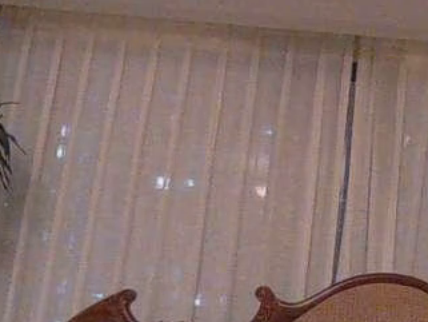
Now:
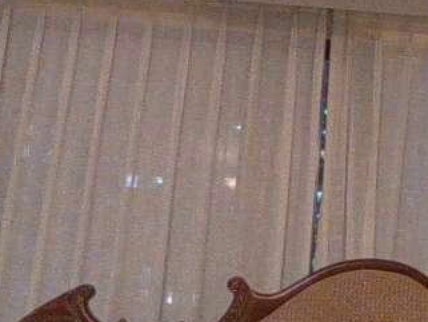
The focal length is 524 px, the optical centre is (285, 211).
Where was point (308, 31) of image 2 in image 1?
[336, 55]
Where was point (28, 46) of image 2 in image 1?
[78, 67]
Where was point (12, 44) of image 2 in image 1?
[64, 66]
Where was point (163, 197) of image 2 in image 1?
[197, 209]
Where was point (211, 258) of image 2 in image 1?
[241, 266]
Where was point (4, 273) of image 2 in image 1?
[53, 275]
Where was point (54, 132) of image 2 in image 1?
[100, 147]
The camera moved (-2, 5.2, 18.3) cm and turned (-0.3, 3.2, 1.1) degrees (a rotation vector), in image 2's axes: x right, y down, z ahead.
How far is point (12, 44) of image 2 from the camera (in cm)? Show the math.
In image 1: (64, 66)
Lens distortion: small
Corrected for the turn = (64, 66) rotated by (0.3, -3.2, -1.1) degrees = (25, 64)
Parallax in y = 64 − 44 = 20 px
Pixels from centre = 64 − 211 = -147 px
Depth = (focal length × move down − pixels from centre × move ahead) / parallax = (524 × 5.2 − (-147) × 18.3) / 20 = (2724.8 − (-2690.1)) / 20 = 5414.9 / 20 = 270.7 cm
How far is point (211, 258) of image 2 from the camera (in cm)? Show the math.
In image 1: (241, 266)
Lens distortion: small
Corrected for the turn = (241, 266) rotated by (0.3, -3.2, -1.1) degrees = (212, 265)
Parallax in y = 265 − 258 = 7 px, too small to triangulate
Depth by eye ≈ 255.8 cm
